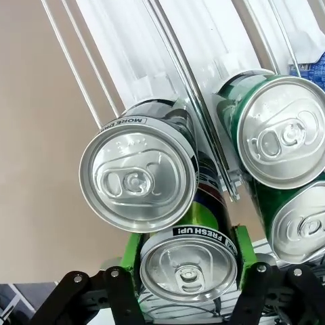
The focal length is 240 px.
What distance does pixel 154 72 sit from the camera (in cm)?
22.6

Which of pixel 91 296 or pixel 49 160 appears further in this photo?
pixel 49 160

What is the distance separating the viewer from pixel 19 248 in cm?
34.9

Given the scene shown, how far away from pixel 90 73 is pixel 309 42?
0.213 meters

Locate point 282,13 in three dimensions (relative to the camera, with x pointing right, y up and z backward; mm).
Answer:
(119, 148, -190)

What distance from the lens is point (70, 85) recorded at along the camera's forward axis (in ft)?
0.807

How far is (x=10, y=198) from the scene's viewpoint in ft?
1.023

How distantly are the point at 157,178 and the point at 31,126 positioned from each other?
0.761ft

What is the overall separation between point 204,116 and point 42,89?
18.4 centimetres

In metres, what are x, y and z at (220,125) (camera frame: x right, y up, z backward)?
(0.056, 0.036, -0.231)

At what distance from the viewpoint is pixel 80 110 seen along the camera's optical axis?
0.255 metres

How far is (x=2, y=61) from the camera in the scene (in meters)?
0.241

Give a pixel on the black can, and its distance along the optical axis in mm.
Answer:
(186, 271), 117 mm

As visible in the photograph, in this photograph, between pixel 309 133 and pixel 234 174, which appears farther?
pixel 234 174

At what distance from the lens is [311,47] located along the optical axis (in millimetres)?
160

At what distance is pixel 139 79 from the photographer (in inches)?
8.97
